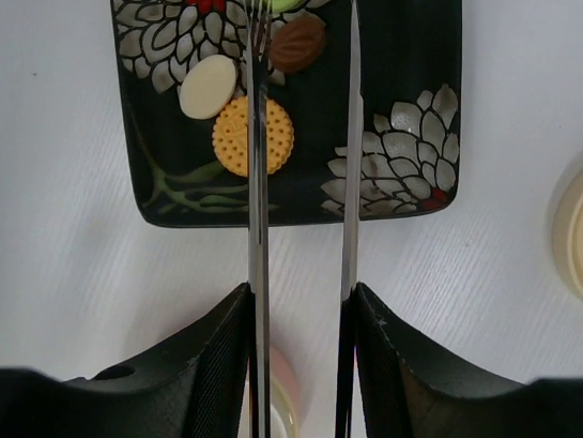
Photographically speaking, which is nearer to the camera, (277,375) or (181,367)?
(181,367)

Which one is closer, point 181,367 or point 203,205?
point 181,367

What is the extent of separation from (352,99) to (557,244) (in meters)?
0.157

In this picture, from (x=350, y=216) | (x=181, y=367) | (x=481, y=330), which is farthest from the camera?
(x=481, y=330)

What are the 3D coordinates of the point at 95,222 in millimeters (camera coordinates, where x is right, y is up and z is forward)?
(-131, -2, 286)

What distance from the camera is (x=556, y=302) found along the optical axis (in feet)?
0.863

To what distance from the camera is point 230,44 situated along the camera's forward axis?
0.253m

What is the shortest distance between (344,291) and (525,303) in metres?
0.127

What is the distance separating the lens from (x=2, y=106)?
28.1 centimetres

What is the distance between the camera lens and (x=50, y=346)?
303mm

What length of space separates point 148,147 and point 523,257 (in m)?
0.244

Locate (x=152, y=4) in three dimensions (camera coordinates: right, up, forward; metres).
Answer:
(-0.080, 0.124, 0.248)

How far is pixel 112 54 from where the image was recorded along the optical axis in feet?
0.882

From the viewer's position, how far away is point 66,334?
30.0 cm

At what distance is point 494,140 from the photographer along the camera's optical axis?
0.831ft

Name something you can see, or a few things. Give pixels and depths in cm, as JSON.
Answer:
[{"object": "black floral plate", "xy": [398, 76], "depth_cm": 24.4}, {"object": "orange biscuit", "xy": [275, 135], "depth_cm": 24.8}, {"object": "white disc", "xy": [206, 85], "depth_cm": 24.4}]

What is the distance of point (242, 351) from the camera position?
0.112 metres

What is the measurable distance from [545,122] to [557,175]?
0.110ft
